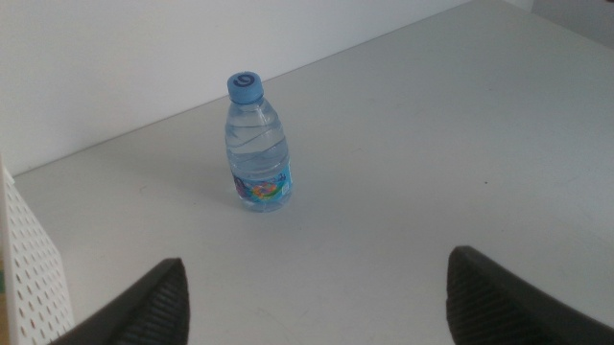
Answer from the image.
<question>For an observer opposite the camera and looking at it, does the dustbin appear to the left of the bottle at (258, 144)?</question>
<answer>No.</answer>
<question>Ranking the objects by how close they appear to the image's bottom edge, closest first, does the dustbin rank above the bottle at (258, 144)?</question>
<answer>Yes.</answer>
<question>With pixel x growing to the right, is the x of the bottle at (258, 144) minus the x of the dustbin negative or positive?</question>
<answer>Positive.</answer>
